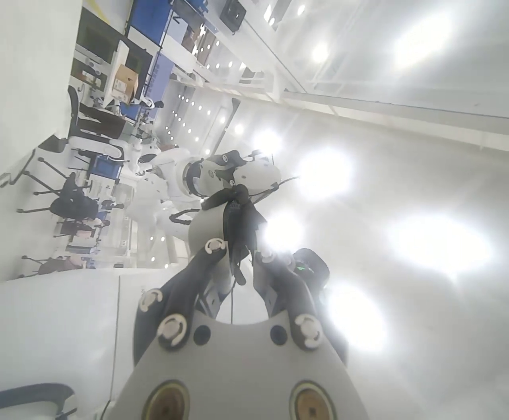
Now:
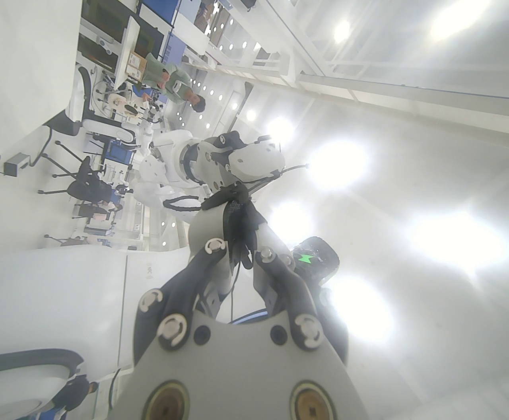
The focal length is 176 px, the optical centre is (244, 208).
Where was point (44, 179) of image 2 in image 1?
[25, 197]
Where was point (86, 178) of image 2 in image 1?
[71, 195]
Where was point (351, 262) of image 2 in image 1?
[342, 270]
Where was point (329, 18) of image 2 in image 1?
[307, 42]
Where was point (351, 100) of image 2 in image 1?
[332, 115]
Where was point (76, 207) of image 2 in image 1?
[59, 224]
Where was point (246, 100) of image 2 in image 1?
[234, 114]
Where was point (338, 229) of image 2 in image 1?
[328, 237]
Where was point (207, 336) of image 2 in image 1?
on the gripper
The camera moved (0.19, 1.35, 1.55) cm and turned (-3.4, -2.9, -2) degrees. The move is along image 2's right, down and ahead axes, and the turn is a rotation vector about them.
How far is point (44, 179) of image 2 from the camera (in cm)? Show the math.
In image 1: (25, 197)
Lens distortion: small
With the camera's turn undone = (25, 197) rotated by (3.4, 2.9, 2) degrees = (46, 180)
Disparity in x = 46 - 44 = 2 px, too small to triangulate
Depth by eye ~ 204.3 cm
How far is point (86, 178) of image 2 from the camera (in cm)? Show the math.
In image 1: (71, 195)
Lens distortion: small
With the camera's turn undone = (71, 195) rotated by (3.4, 2.9, 2) degrees = (87, 180)
Disparity in y = 180 - 178 = 2 px, too small to triangulate
Depth by eye ~ 229.4 cm
